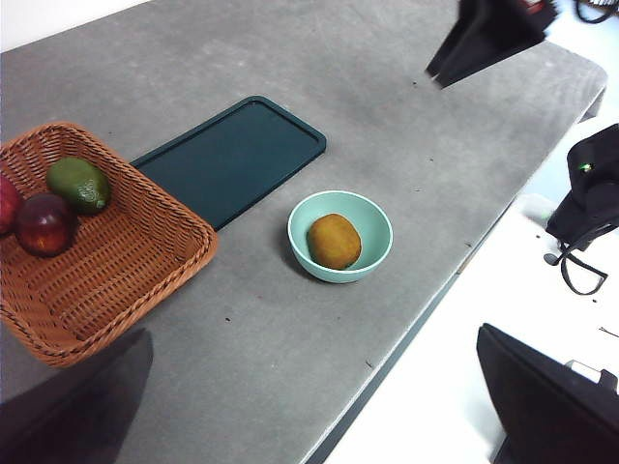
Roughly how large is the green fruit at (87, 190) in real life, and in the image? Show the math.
Physical size ~ 7.2 cm
Edges: (55, 163), (105, 205)
Apparent size = sqrt((105 - 55)**2 + (205 - 163)**2) = 65 px
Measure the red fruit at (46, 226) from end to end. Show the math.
Physical size ~ 6.7 cm
Edges: (46, 193), (46, 256)
Apparent size = 256 - 193 = 63 px
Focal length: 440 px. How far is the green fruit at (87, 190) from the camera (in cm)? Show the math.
Distance = focal length * physical size / apparent size = 440 * 7.2 / 65 = 48.7 cm
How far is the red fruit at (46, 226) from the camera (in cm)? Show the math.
Distance = focal length * physical size / apparent size = 440 * 6.7 / 63 = 46.8 cm
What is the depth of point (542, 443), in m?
0.093
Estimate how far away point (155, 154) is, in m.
0.609
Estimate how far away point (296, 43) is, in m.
0.832
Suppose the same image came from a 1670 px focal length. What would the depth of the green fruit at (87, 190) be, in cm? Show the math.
Distance = focal length * physical size / apparent size = 1670 * 7.2 / 65 = 185.0 cm
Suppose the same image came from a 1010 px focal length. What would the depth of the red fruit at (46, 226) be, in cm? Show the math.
Distance = focal length * physical size / apparent size = 1010 * 6.7 / 63 = 107.4 cm
